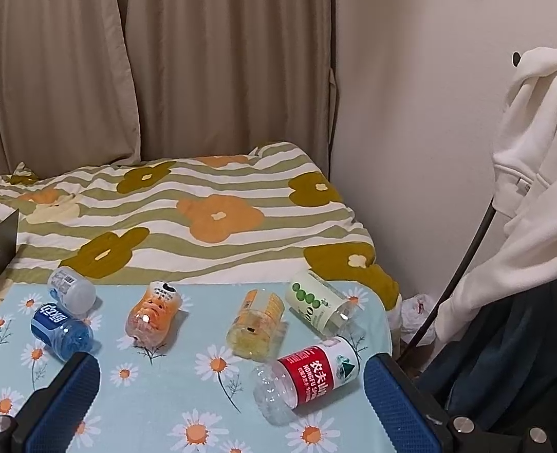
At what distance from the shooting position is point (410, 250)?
970 mm

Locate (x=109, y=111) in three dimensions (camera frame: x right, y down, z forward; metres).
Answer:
(-0.803, -0.600, 1.328)

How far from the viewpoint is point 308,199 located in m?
1.150

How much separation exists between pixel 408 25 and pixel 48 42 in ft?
5.134

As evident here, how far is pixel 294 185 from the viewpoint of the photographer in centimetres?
125.0

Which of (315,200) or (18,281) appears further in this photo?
(315,200)

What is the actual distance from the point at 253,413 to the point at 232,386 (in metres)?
0.047

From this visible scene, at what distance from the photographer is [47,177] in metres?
1.474

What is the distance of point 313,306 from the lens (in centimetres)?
42.6

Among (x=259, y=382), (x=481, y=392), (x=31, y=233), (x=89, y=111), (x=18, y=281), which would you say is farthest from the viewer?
(x=89, y=111)

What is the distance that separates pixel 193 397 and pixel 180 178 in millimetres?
1005

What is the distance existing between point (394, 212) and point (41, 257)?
1219mm

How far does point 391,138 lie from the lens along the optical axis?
104.3cm

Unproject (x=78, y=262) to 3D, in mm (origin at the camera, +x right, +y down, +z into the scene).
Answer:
(-601, 96, 812)

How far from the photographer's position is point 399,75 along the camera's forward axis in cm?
93.0

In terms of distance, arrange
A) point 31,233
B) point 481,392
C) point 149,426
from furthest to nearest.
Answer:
point 31,233, point 149,426, point 481,392

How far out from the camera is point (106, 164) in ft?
4.748

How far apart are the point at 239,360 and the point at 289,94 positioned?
149.3cm

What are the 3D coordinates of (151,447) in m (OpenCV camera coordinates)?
(-0.136, 0.249, 0.270)

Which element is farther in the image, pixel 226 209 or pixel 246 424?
pixel 226 209

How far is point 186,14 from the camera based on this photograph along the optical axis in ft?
3.975

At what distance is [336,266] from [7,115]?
6.053 feet

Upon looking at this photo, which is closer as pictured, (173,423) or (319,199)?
(173,423)
